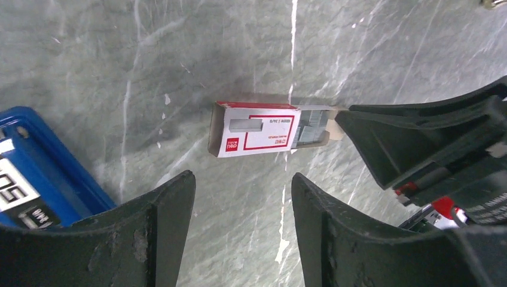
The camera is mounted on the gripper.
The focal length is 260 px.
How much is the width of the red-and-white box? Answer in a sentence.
Side to side, the width of the red-and-white box is about 1.5 in.
